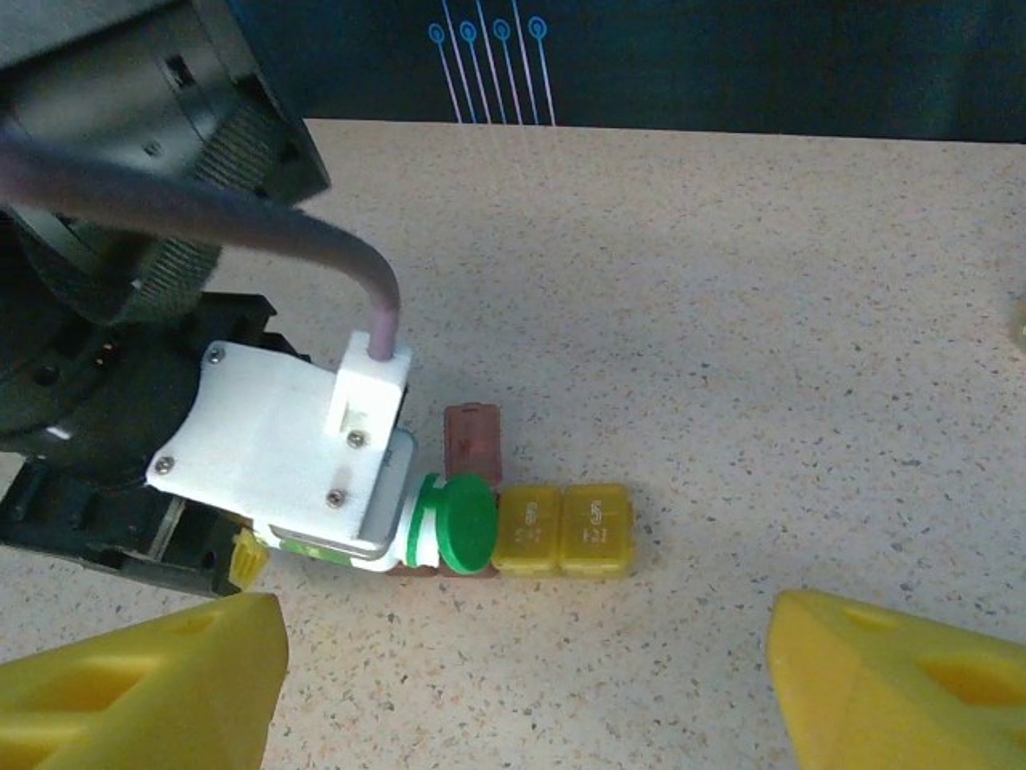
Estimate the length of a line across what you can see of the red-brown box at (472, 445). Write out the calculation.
Actual size: about 2.7 cm
Edge pixels: (444, 445), (500, 445)
Apparent size = 500 - 444 = 56 px
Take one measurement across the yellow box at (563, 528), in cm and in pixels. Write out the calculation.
Actual size: about 3.6 cm
Edge pixels: (563, 494), (563, 573)
Apparent size = 573 - 494 = 79 px
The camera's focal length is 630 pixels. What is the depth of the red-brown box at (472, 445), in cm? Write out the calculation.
Distance = focal length * actual size / apparent size = 630 * 2.7 / 56 = 30.4 cm
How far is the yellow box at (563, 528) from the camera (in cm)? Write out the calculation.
Distance = focal length * actual size / apparent size = 630 * 3.6 / 79 = 28.7 cm
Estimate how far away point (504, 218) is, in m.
0.495
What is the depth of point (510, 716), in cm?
24.6
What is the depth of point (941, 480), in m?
0.269
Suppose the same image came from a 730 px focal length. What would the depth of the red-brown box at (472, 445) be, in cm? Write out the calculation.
Distance = focal length * actual size / apparent size = 730 * 2.7 / 56 = 35.2 cm
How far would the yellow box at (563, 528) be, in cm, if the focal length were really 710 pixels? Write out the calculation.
Distance = focal length * actual size / apparent size = 710 * 3.6 / 79 = 32.4 cm
